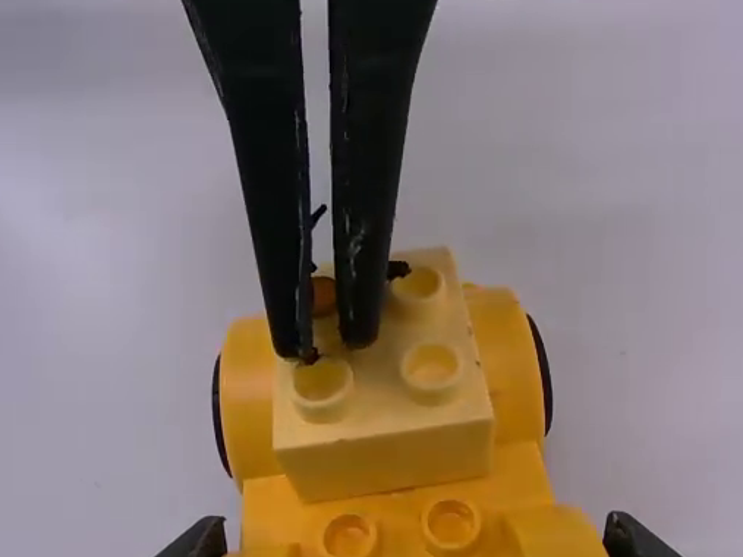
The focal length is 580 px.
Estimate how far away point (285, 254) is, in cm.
7.4
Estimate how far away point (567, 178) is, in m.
0.187
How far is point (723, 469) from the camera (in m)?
0.118
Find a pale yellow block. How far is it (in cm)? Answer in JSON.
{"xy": [386, 456], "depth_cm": 8.6}
